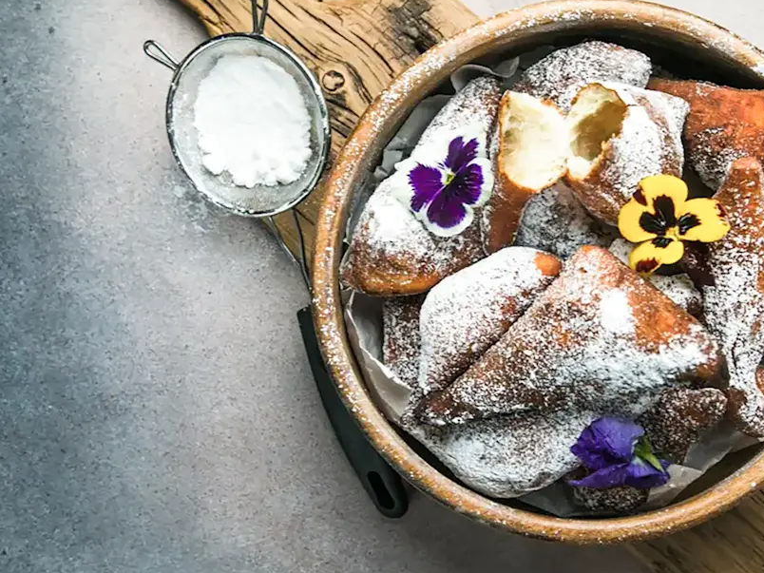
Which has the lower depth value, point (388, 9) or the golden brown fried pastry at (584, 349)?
That would be the golden brown fried pastry at (584, 349).

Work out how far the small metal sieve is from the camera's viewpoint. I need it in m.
0.721m or so.

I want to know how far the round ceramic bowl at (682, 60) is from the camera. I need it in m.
It's roughly 0.671m from the lens.

